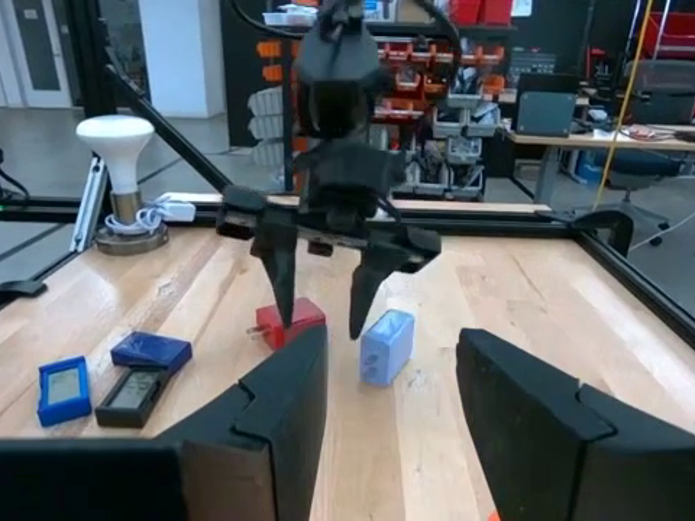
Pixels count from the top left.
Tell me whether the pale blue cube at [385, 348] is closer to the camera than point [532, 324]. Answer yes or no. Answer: Yes
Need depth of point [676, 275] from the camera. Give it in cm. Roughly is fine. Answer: The depth is 259cm.
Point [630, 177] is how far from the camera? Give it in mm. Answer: It's 2835mm away.
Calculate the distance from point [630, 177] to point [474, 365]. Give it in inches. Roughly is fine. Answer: Looks like 129in.
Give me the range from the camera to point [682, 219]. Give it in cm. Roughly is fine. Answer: About 330cm from the camera.
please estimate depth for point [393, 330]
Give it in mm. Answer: Depth: 410mm.
